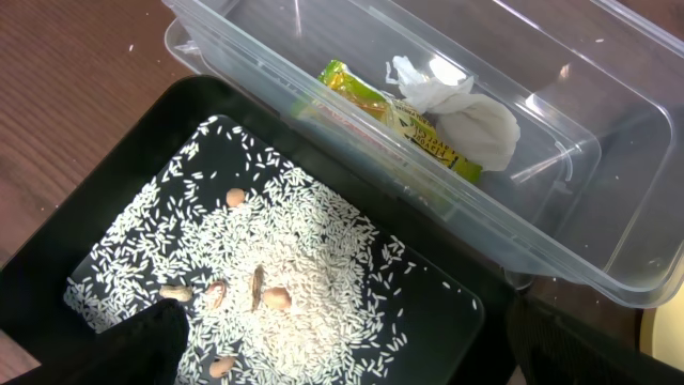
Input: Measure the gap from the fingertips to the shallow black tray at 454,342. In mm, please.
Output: Around 175 millimeters
